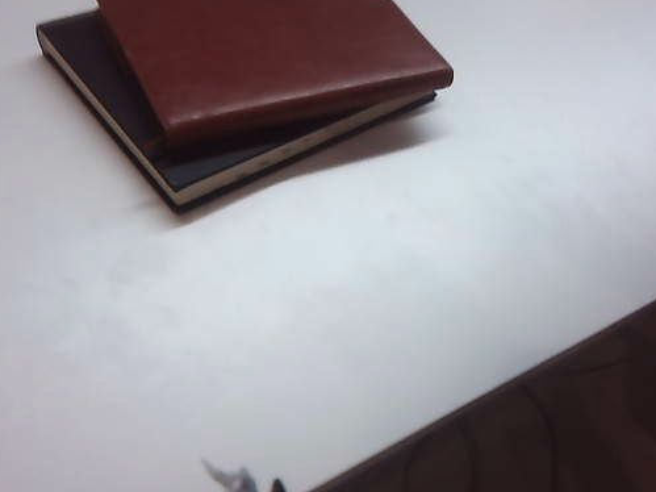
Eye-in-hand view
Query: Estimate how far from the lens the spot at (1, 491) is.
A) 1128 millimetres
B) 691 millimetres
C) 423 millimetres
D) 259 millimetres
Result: D
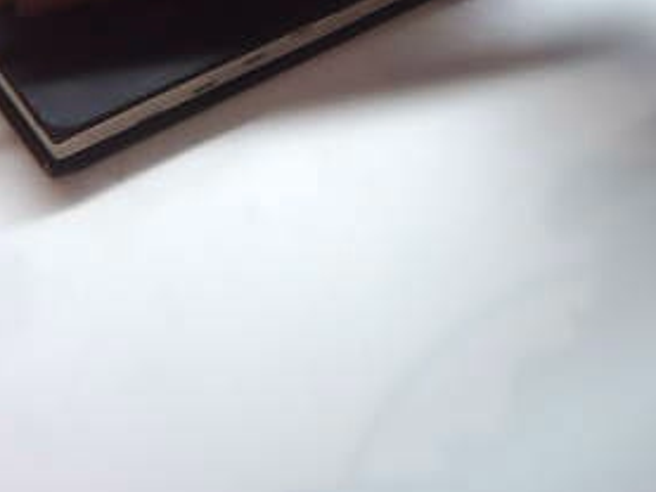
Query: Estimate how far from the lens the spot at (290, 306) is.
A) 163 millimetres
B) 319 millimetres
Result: B
